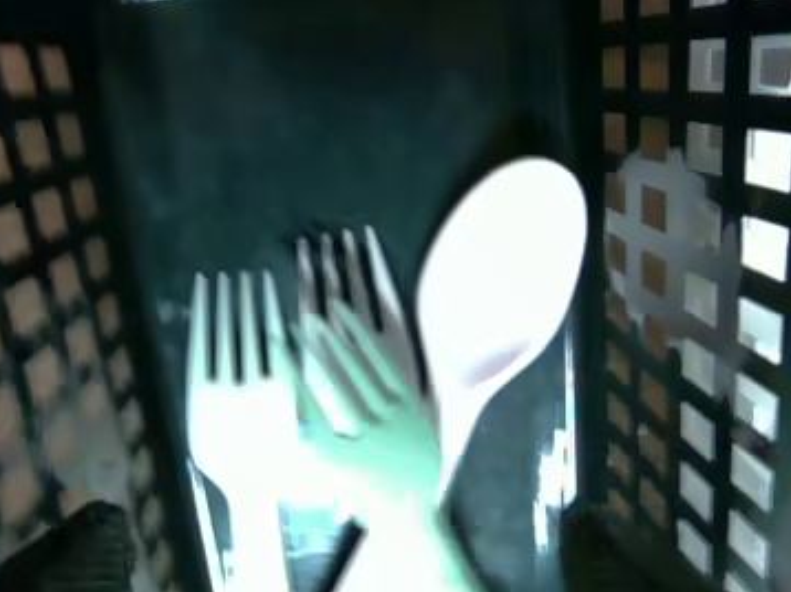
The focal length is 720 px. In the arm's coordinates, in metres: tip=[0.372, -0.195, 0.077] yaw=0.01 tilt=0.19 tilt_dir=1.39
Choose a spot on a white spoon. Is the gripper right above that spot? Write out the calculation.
White spoon: pixel (498, 283)
Where the gripper would land: (324, 353)
Gap right in the image ≈ 0.040 m
Gap up in the image ≈ 0.017 m
Image right, in the arm's axes = (cos(yaw), sin(yaw)) = (cos(0.01), sin(0.01)) = (1.000, 0.010)
Image up, in the arm's axes = (-sin(yaw), cos(yaw)) = (-0.010, 1.000)
Move = gap right × image right + gap up × image up = 0.040 × (1.000, 0.010) + 0.017 × (-0.010, 1.000) = (0.040, 0.017) m
New position = tip + move = (0.372, -0.195) + (0.040, 0.017) = (0.412, -0.178) m
Distance to move = √(0.040² + 0.017²) = 0.043 m
Lined up (within 0.02 m)? 0.043 ≥ 0.02, so no
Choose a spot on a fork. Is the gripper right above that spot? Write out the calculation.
Fork: pixel (241, 423)
Where the gripper would land: (324, 353)
Gap right in the image ≈ -0.019 m
Gap up in the image ≈ -0.017 m
Image right, in the arm's axes = (cos(yaw), sin(yaw)) = (cos(0.01), sin(0.01)) = (1.000, 0.010)
Image up, in the arm's axes = (-sin(yaw), cos(yaw)) = (-0.010, 1.000)
Move = gap right × image right + gap up × image up = -0.019 × (1.000, 0.010) + (-0.017) × (-0.010, 1.000) = (-0.019, -0.017) m
New position = tip + move = (0.372, -0.195) + (-0.019, -0.017) = (0.353, -0.212) m
Distance to move = √((-0.019)² + (-0.017)²) = 0.025 m
Lined up (within 0.02 m)? 0.025 ≥ 0.02, so no
